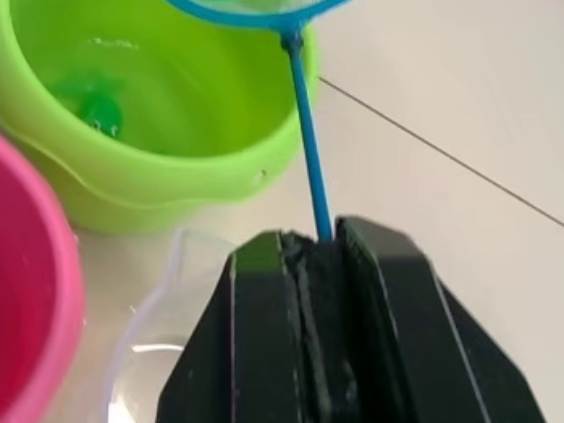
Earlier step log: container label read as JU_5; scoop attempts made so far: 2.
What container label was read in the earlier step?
The container label was read as JU_5.
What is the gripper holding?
The thin handle of a blue tool
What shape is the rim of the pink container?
The rim of the pink container is rounded.
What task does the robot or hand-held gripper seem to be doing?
It seems to be using a blue tool with a thin handle to scoop something at a bucket.
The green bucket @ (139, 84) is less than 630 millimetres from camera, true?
yes
